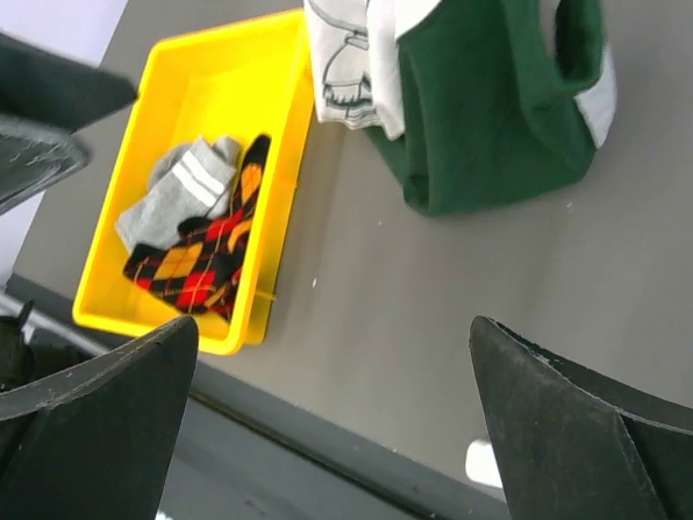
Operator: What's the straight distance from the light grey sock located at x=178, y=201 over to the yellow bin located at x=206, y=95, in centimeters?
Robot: The 3D distance between the light grey sock located at x=178, y=201 and the yellow bin located at x=206, y=95 comes to 17.3 cm.
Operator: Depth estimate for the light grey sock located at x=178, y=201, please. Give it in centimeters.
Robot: Relative to the camera, the light grey sock located at x=178, y=201 sits at a depth of 52.8 cm.
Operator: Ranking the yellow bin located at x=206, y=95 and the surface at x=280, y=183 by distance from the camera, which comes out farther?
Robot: Depth comparison of the yellow bin located at x=206, y=95 and the surface at x=280, y=183: the farther is the yellow bin located at x=206, y=95.
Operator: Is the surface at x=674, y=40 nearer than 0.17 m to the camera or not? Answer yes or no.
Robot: No
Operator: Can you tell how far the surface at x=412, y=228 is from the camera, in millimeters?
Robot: Measured from the camera, the surface at x=412, y=228 is 434 mm away.
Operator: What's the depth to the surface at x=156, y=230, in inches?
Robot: From the viewpoint of this photo, the surface at x=156, y=230 is 20.6 in away.
